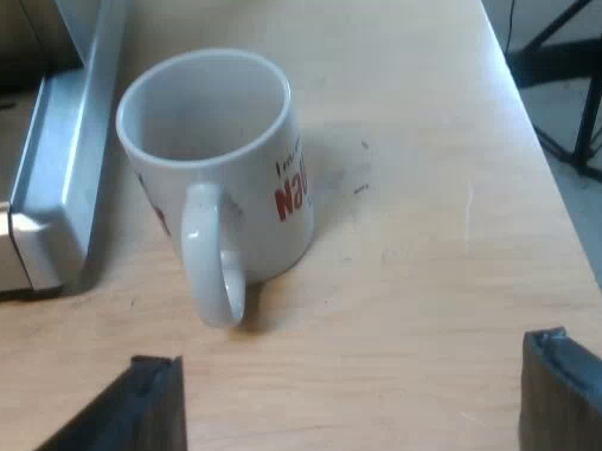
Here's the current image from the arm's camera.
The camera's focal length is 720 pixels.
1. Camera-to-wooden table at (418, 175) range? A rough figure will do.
Around 421 mm.
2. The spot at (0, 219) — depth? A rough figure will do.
Around 363 mm.
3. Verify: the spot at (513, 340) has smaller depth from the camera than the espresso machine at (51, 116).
Yes.
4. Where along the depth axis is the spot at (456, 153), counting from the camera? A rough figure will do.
Around 429 mm.
